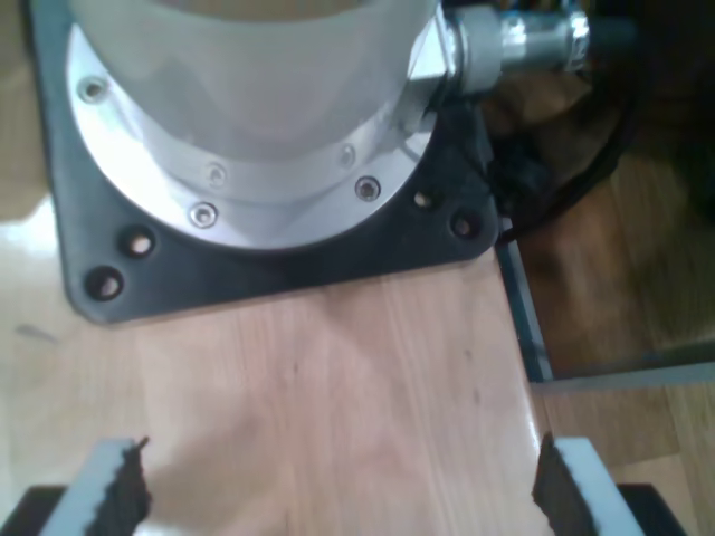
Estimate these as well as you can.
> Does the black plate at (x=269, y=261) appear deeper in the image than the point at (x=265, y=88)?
Yes.
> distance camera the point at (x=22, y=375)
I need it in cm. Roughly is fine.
~22 cm.
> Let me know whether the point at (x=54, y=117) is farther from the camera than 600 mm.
No.
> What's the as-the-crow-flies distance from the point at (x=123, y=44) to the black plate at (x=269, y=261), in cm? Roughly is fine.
~10 cm.
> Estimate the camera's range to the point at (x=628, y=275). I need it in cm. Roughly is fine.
~102 cm.
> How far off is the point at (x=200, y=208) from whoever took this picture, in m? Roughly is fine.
~0.22 m.
